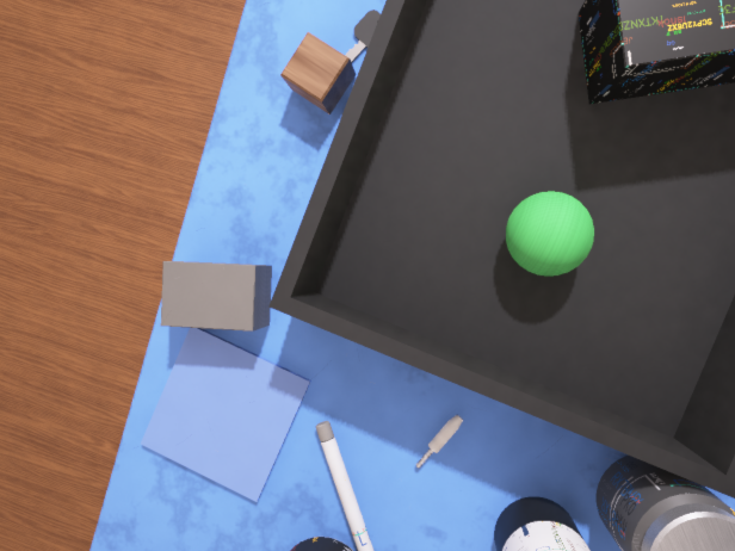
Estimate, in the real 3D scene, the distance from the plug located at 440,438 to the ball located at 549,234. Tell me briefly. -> 16.8 cm
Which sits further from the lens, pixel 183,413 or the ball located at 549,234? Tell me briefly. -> Probably pixel 183,413.
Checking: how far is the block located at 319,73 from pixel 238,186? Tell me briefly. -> Around 10.7 cm.
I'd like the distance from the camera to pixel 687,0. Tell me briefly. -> Looks like 32.1 cm.
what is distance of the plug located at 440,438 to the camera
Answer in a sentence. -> I'd estimate 41.1 cm.
